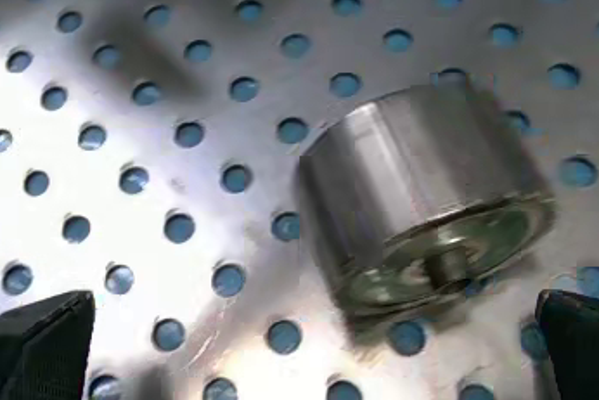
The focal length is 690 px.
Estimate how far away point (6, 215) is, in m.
0.137
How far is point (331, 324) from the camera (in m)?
0.118
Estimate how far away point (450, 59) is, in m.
0.136
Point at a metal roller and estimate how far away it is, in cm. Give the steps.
Pixel: (423, 194)
Endpoints: (314, 247), (520, 144)
Apparent size = √((520 − 314)² + (247 − 144)²) = 230 px
Actual size ≈ 3.3 cm
Distance from the camera = focal length × actual size / apparent size = 690 × 3.3 / 230 = 9.9 cm
